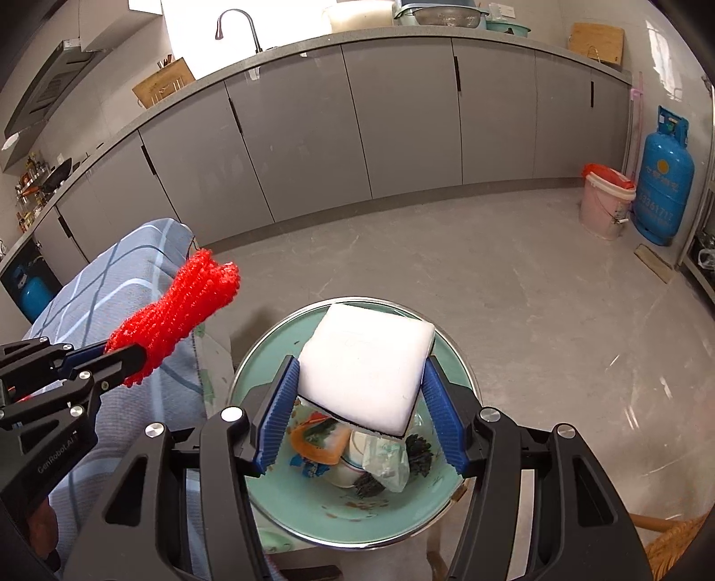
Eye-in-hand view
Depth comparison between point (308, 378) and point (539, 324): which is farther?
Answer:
Point (539, 324).
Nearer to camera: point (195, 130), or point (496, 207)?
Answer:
Point (195, 130).
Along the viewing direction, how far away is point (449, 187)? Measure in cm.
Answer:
109.2 cm.
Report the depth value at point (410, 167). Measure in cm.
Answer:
101.3 cm.
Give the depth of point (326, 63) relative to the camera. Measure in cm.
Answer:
69.0 cm.
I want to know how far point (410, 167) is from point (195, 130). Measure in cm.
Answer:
86.8 cm.
